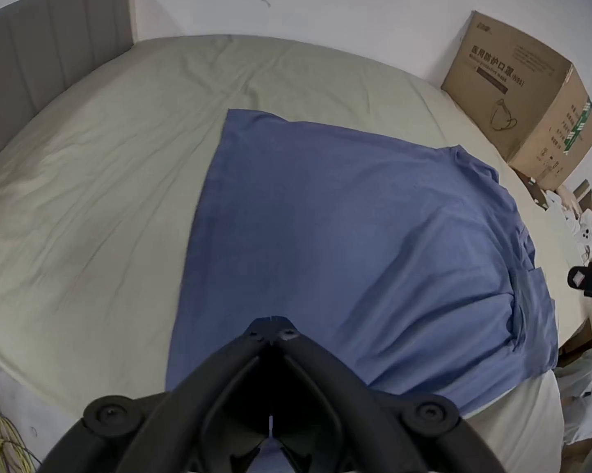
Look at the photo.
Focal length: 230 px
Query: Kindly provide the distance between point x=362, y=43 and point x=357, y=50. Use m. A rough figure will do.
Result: 0.04
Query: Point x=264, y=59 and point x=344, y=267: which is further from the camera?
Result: point x=264, y=59
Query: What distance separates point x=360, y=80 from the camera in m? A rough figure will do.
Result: 0.57
